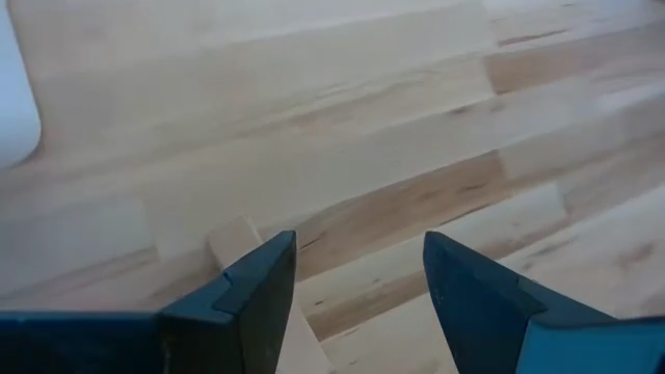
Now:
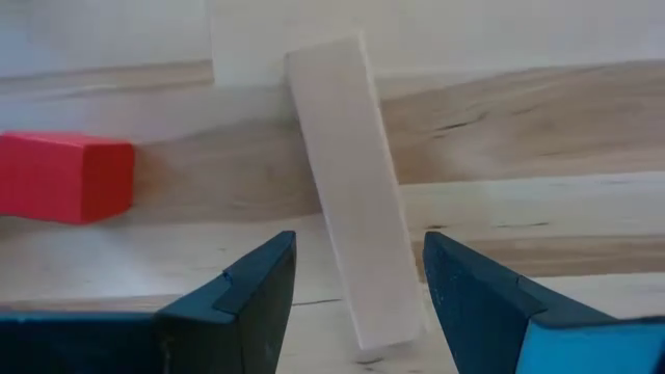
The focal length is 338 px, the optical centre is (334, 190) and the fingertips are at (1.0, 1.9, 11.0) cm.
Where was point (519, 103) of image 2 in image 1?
[341, 220]
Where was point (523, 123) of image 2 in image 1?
[347, 230]
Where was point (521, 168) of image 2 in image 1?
[354, 254]
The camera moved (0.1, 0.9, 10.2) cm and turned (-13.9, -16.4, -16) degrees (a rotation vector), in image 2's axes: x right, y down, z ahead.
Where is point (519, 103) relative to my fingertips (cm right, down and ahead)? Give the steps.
Same point in image 1: (341, 220)
Lens distortion: small
Without the rotation = (341, 220) rotated by (13.9, 16.4, 16) degrees = (443, 152)
Parallax in x = 443 - 519 = -76 px
Pixels from centre = 443 - 334 = 109 px
Depth = (focal length · move right - pixels from centre · move ahead) / parallax = (338 · 0.1 - 109 · 10.2) / (-76) = (33.8 - 1111.8) / (-76) = -1078 / (-76) = 14.2 cm
Right of the camera = (x - centre x) · depth / focal length = (519 - 334) · 14.2 / 338 = 7.8 cm
Down from the camera = (y - centre y) · depth / focal length = (103 - 190) · 14.2 / 338 = -3.7 cm
From the fingertips = (right, down, depth) - fingertips = (7.8, -3.7, 14.2) - (1.0, 1.9, 11.0) = (6.8, -5.6, 3.2) cm
Would closing now pinch that exact spot? no
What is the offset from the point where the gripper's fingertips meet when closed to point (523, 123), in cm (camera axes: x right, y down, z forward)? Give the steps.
Same point in image 1: (347, 230)
Lens distortion: small
Without the rotation = (347, 230) rotated by (13.9, 16.4, 16) degrees = (446, 164)
Parallax in x = 446 - 523 = -77 px
Pixels from centre = 446 - 334 = 112 px
Depth = (focal length · move right - pixels from centre · move ahead) / parallax = (338 · 0.1 - 112 · 10.2) / (-77) = (33.8 - 1142.4) / (-77) = -1108.6 / (-77) = 14.4 cm
Right of the camera = (x - centre x) · depth / focal length = (523 - 334) · 14.4 / 338 = 8.1 cm
Down from the camera = (y - centre y) · depth / focal length = (123 - 190) · 14.4 / 338 = -2.9 cm
From the fingertips = (right, down, depth) - fingertips = (8.1, -2.9, 14.4) - (1.0, 1.9, 11.0) = (7.1, -4.8, 3.4) cm
Would closing now pinch that exact spot? no
